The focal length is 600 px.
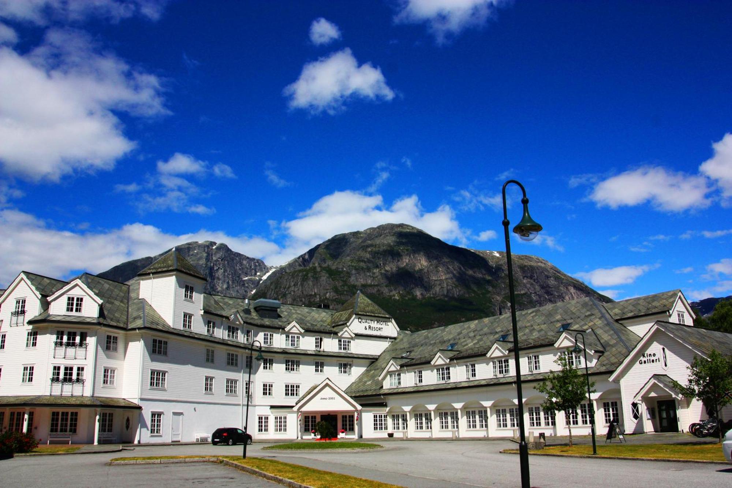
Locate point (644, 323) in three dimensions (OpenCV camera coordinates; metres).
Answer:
(22.97, 6.55, 49.22)

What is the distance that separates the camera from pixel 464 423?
52.2m

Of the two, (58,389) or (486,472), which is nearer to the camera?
(486,472)

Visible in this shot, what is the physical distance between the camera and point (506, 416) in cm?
4922

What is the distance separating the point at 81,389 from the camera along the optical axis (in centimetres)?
4484

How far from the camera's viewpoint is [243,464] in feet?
79.9

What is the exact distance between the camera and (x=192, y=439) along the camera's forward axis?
169ft

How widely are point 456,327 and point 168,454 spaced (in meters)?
34.8

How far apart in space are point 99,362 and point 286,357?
20.6m

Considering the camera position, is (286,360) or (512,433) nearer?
(512,433)

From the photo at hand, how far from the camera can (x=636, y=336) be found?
47531 mm

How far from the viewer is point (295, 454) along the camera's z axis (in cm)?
3291

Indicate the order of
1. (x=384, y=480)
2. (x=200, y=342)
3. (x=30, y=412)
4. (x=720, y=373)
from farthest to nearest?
(x=200, y=342)
(x=30, y=412)
(x=720, y=373)
(x=384, y=480)

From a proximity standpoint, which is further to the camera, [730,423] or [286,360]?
[286,360]

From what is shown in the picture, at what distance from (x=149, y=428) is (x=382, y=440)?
19439mm

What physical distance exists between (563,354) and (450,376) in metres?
13.4

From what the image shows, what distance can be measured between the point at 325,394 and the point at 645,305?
97.5 feet

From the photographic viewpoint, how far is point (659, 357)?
3922 centimetres

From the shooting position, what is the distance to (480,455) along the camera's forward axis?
30.0 metres

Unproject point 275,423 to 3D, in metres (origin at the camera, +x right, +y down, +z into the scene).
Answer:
(-9.09, 18.00, 59.94)

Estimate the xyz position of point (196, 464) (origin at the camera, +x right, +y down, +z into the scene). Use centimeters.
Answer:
(-752, 978, 2647)

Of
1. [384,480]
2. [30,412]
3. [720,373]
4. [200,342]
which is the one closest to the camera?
[384,480]

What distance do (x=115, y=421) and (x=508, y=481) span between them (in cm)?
3767
